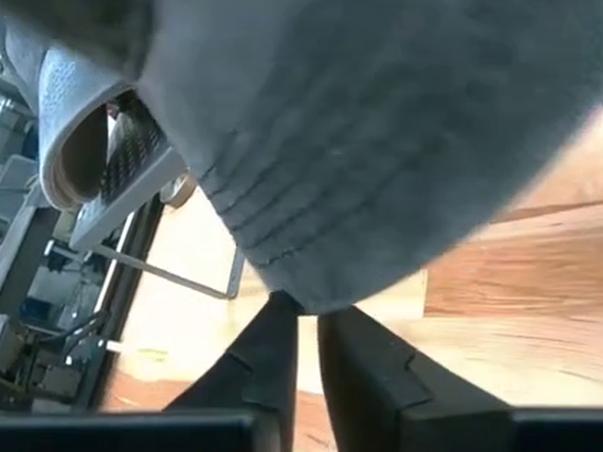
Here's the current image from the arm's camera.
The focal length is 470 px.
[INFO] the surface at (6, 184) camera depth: 312 centimetres
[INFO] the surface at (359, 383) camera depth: 7 centimetres
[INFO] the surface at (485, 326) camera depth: 20 centimetres
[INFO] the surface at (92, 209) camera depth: 27 centimetres
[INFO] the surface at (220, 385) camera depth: 6 centimetres
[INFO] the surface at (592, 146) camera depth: 20 centimetres
